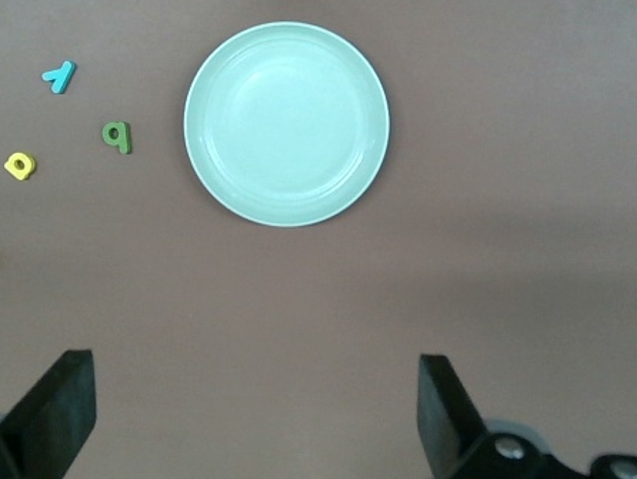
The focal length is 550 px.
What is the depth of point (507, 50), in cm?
54.8
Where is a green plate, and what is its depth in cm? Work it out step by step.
Position in the image: (287, 123)
Edges: (183, 124), (390, 124)
Size in the image = 390 - 183 = 207 px
Physical size ≈ 20.2 cm
Depth = focal length · physical size / size in the image = 550 · 20.2 / 207 = 53.7 cm
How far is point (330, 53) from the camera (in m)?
0.540
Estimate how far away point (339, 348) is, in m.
0.595
